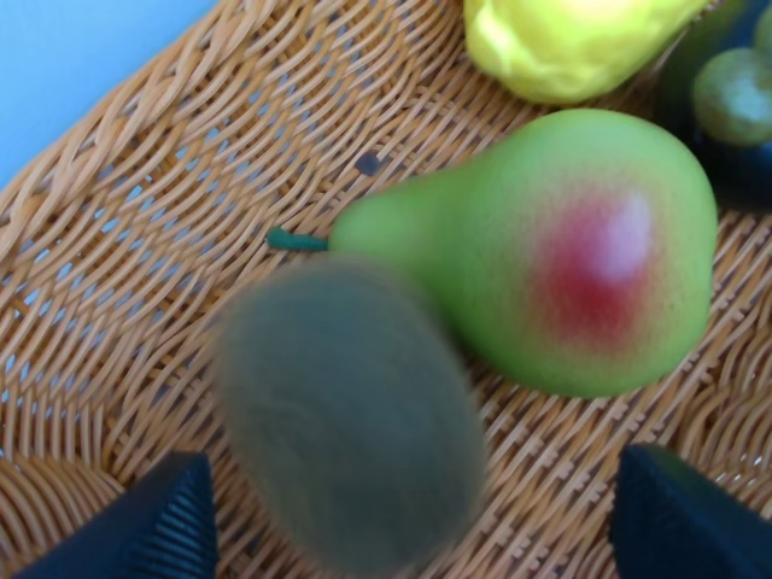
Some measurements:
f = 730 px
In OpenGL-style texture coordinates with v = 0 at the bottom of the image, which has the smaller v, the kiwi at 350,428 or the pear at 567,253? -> the kiwi
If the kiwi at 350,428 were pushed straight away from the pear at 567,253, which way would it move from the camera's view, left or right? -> left
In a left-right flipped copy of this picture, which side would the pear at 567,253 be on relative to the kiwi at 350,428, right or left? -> left
